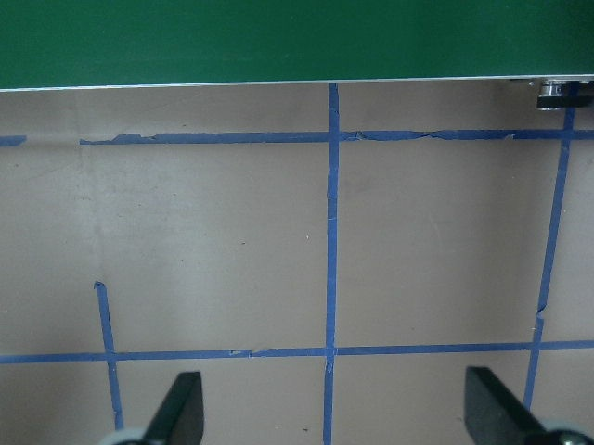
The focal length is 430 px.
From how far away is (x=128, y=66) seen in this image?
1.116 ft

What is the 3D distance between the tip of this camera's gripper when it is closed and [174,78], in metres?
0.274

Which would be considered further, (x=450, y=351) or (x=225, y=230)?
(x=450, y=351)

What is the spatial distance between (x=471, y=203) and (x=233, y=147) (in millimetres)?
252

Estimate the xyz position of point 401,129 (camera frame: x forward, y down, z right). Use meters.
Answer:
(0.429, -0.093, 0.102)

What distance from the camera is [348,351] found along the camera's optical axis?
1.606ft

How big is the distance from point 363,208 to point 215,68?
0.660ft

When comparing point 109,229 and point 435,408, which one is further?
point 435,408

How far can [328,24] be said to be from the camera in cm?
33.8

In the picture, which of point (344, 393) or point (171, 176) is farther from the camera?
point (344, 393)

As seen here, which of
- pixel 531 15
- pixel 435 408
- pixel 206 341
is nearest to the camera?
pixel 531 15

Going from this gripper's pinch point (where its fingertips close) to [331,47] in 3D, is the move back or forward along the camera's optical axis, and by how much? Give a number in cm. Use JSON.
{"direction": "forward", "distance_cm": 18.1}

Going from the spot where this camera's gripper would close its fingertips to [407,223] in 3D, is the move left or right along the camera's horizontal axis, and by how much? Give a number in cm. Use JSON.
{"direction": "right", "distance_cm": 10.3}

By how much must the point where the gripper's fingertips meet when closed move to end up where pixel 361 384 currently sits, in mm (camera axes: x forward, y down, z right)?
(341, 130, 61)

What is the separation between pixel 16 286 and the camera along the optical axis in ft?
1.498

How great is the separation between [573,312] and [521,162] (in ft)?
0.620

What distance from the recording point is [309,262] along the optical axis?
461mm

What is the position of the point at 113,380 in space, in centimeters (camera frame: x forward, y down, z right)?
(48.9, 17.9, -21.0)

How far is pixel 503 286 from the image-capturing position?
476 millimetres

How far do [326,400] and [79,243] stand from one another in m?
0.324

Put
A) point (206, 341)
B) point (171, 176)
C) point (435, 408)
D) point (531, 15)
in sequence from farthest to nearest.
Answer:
1. point (435, 408)
2. point (206, 341)
3. point (171, 176)
4. point (531, 15)

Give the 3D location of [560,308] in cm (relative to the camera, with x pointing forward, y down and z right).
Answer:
(48.5, 9.7, 29.4)

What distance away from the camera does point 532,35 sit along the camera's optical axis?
13.53 inches

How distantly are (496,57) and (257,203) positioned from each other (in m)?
0.250

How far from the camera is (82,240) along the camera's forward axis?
446 mm

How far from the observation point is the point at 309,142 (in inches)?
16.90

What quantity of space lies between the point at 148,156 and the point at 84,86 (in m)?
0.097
